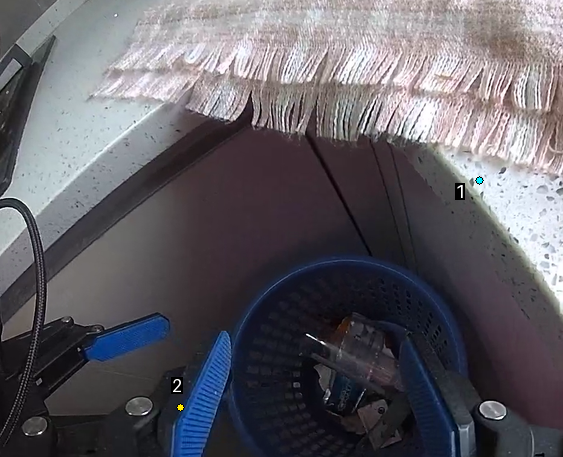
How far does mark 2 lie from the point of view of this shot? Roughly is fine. roughly 76mm
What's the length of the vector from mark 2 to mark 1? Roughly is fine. roughly 113mm
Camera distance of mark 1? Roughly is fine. roughly 112mm
